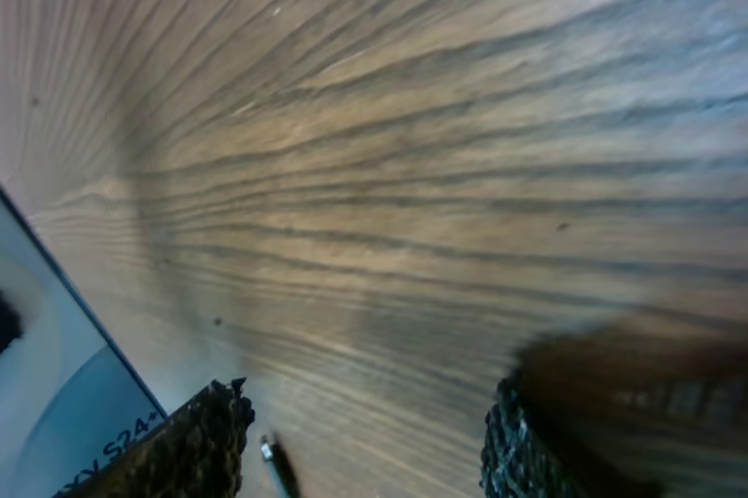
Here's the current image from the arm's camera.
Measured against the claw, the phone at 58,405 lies left.
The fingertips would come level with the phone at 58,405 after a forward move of 48 millimetres.
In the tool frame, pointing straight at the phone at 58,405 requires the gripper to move down.
